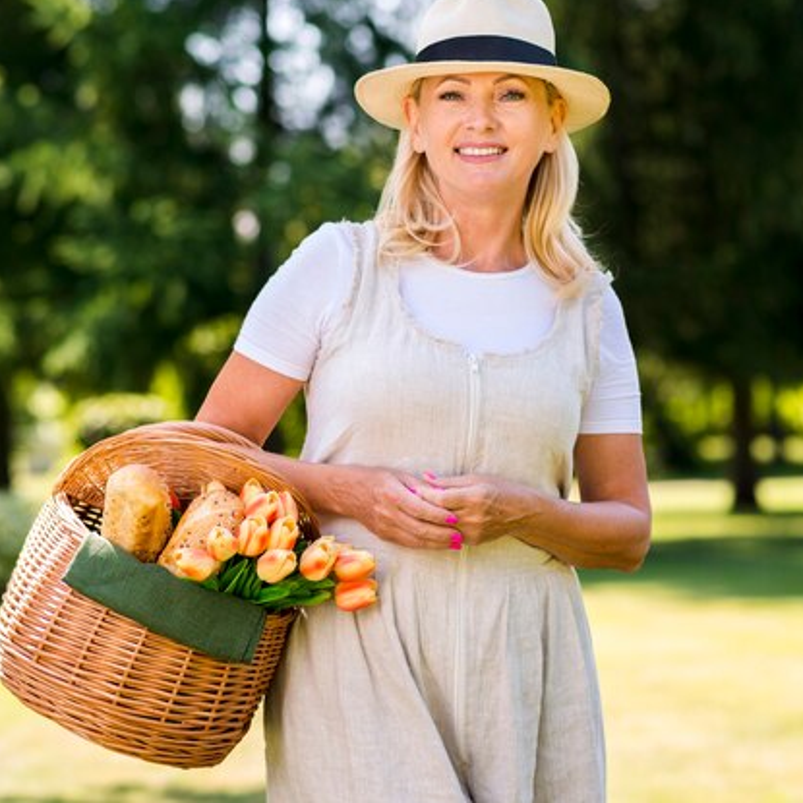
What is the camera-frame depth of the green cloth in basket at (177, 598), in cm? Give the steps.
Edge pixels: (72, 559), (259, 641)
True span parallel to the image plane ≈ 32.4 cm
Apparent span = √((259 − 72)² + (641 − 559)²) = 204 px
Focal length ≈ 1800 px
Depth = focal length × true span / apparent span = 1800 × 32.4 / 204 = 285.9 cm
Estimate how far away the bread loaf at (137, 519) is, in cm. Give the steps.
Edge pixels: (138, 464), (139, 560)
True span parallel to the image plane ≈ 15.4 cm
Apparent span = √((139 − 138)² + (560 − 464)²) = 96 px
Depth = focal length × true span / apparent span = 1800 × 15.4 / 96 = 288.8 cm
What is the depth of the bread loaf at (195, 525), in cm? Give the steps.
Edge pixels: (224, 485), (174, 574)
True span parallel to the image plane ≈ 16.3 cm
Apparent span = √((224 − 174)² + (574 − 485)²) = 102 px
Depth = focal length × true span / apparent span = 1800 × 16.3 / 102 = 287.6 cm
